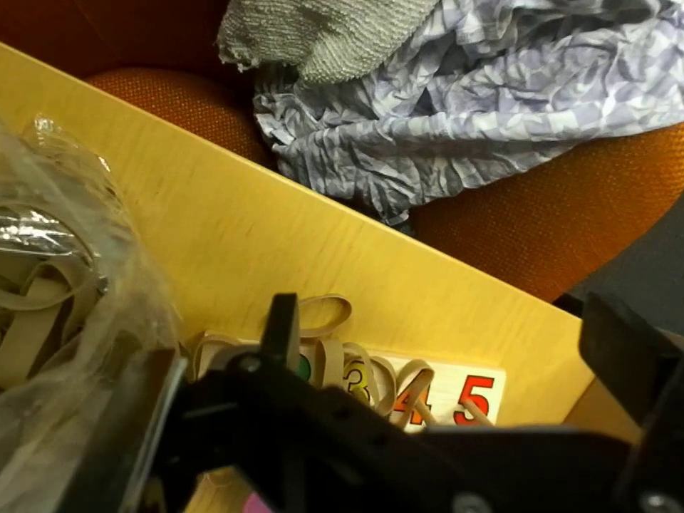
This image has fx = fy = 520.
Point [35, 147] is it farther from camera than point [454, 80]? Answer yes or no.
No.
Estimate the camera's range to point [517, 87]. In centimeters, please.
35.8 cm.
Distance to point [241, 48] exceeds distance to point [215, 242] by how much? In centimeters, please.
12.6 cm.
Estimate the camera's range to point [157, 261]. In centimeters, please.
34.0 cm.
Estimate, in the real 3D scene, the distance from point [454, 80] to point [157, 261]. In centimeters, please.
24.4 cm.
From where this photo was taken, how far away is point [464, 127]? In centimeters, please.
37.8 cm.
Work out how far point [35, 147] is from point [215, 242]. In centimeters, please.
11.7 cm.
